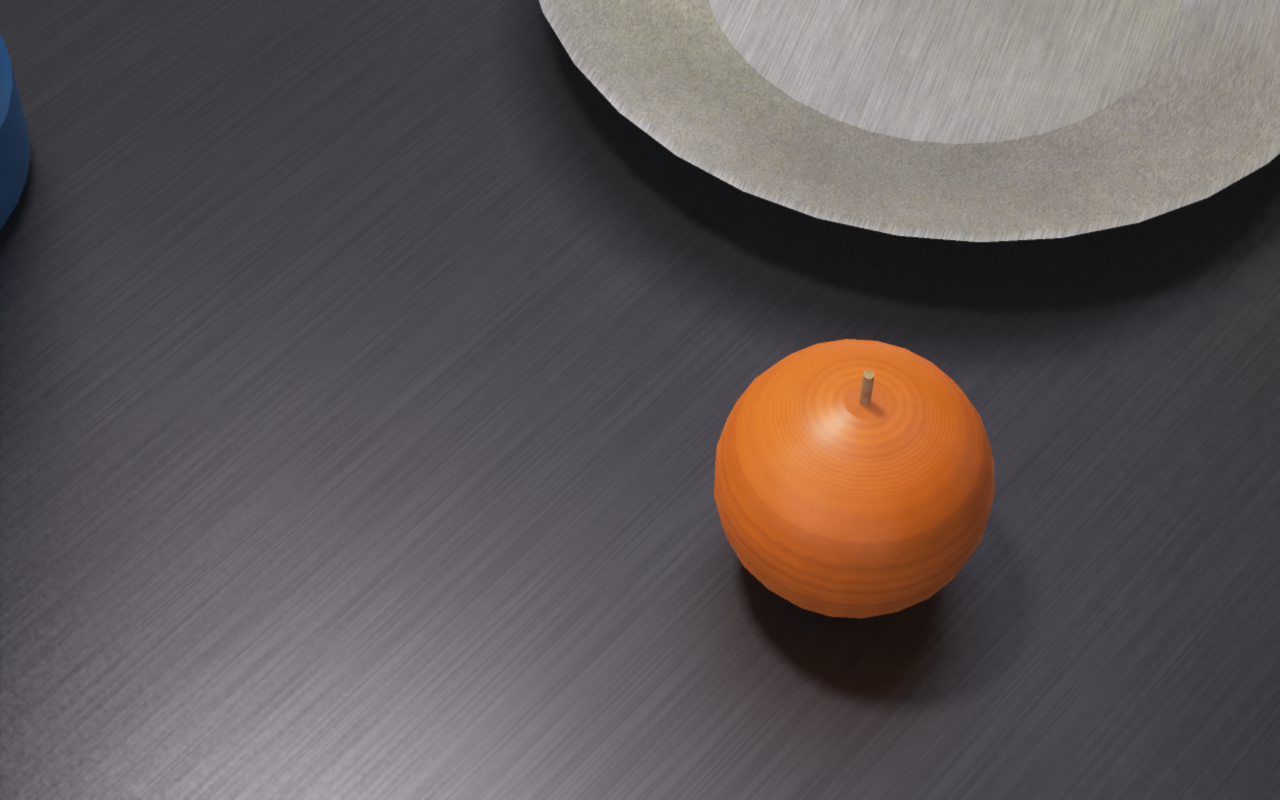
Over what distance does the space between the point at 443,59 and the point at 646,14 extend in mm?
57

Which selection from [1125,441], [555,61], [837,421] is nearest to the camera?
[837,421]

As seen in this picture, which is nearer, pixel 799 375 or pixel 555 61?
pixel 799 375

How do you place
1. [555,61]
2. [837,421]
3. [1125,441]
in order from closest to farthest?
[837,421] < [1125,441] < [555,61]

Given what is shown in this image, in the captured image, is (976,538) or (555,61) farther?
(555,61)

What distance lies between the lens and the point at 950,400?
589 millimetres

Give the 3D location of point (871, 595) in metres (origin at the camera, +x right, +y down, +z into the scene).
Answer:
(0.051, 0.043, 0.585)

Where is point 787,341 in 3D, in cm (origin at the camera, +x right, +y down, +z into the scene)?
(3.7, -1.5, 66.5)

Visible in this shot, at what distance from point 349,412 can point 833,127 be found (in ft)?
0.504

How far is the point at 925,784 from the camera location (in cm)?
59.1

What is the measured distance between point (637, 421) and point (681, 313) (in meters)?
0.036

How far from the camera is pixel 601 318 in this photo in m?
0.669

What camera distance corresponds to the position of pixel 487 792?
1.929ft

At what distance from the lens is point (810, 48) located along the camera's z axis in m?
0.721

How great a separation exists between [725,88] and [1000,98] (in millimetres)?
75

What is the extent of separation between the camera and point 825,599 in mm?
588

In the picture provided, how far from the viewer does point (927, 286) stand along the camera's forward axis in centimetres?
67.7

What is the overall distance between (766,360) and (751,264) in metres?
0.031

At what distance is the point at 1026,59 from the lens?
0.720m

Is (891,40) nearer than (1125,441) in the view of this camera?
No

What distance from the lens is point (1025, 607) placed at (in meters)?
0.620

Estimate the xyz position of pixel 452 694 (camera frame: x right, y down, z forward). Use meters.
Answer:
(-0.043, 0.067, 0.603)

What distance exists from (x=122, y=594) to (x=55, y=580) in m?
0.017
